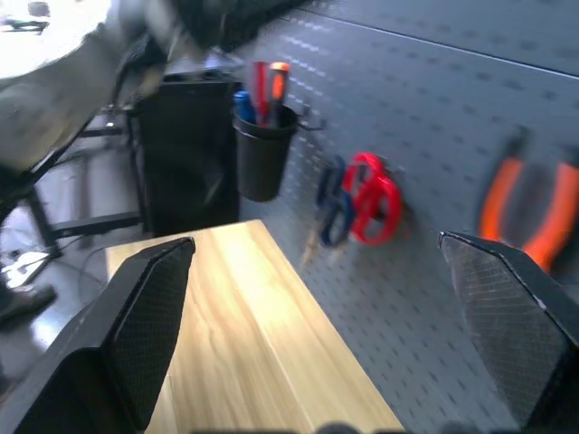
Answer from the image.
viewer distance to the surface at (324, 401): 0.400 metres
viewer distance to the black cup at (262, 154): 0.426 metres
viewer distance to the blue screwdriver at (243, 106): 0.429 metres
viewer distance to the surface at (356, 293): 0.430 metres
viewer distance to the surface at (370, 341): 0.420 metres
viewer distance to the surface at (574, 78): 0.199 metres
